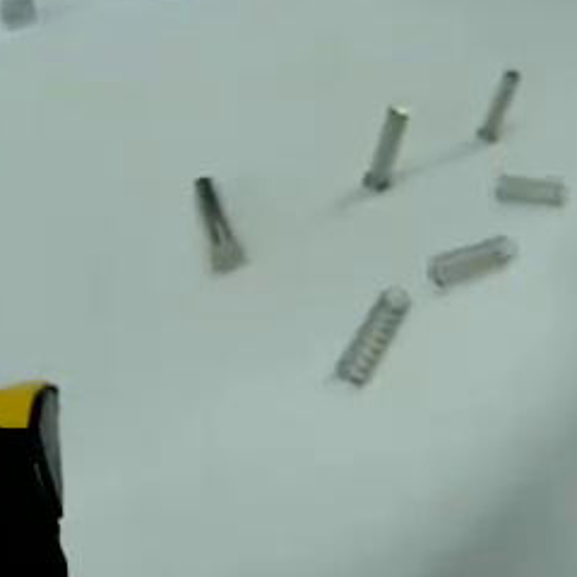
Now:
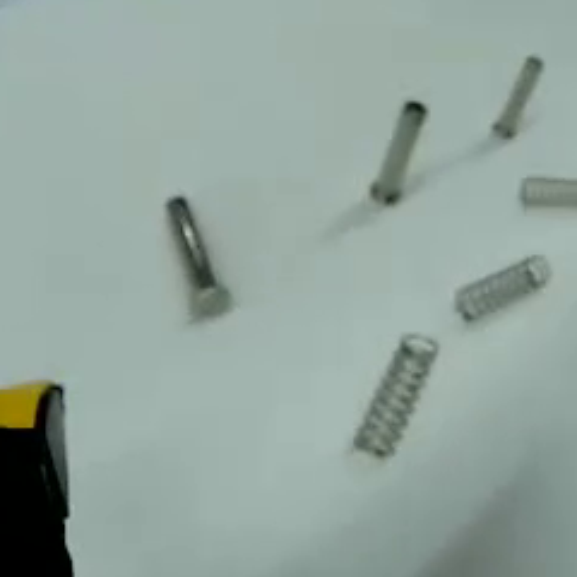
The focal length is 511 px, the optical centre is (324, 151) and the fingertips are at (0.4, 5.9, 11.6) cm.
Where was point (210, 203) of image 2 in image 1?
[230, 184]
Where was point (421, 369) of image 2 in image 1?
[395, 317]
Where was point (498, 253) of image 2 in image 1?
[471, 234]
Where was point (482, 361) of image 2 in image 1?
[449, 319]
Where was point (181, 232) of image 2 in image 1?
[206, 204]
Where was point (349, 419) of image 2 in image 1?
[334, 355]
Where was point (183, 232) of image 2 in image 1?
[207, 204]
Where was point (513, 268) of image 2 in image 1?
[482, 245]
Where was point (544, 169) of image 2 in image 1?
[519, 170]
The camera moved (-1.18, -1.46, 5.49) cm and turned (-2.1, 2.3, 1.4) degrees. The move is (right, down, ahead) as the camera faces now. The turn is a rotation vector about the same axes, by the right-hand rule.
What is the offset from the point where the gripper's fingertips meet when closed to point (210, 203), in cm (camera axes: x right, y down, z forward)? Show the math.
In image 1: (230, 184)
Lens distortion: small
Corrected for the turn = (230, 184) rotated by (2.1, -2.3, -1.4) degrees = (209, 168)
Disparity in y = 168 - 203 = -35 px
Pixels from centre = 168 - 151 = 17 px
Depth = (focal length × move down - pixels from centre × move ahead) / disparity = (511 × (-1.46) - 17 × 5.49) / (-35) = (-746.06 - 93.33) / (-35) = -839.39 / (-35) = 24.0 cm
Right of the camera ≈ -5.5 cm
Down from the camera ≈ 2.5 cm
From the fingertips = (right, down, depth) - fingertips = (-5.5, 2.5, 24.0) - (0.4, 5.9, 11.6) = (-5.9, -3.4, 12.4) cm
Would closing now pinch that exact spot? no
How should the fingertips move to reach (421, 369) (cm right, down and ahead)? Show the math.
In image 1: (395, 317)
Lens distortion: too large to triangulate
Estimated depth ≈ 18.8 cm
Right of the camera ≈ 3.9 cm
Down from the camera ≈ 8.7 cm
From the fingertips = (right, down, depth) - fingertips = (3.9, 8.7, 18.8) - (0.4, 5.9, 11.6) = (3.5, 2.8, 7.2) cm
Would closing now pinch that exact spot? no
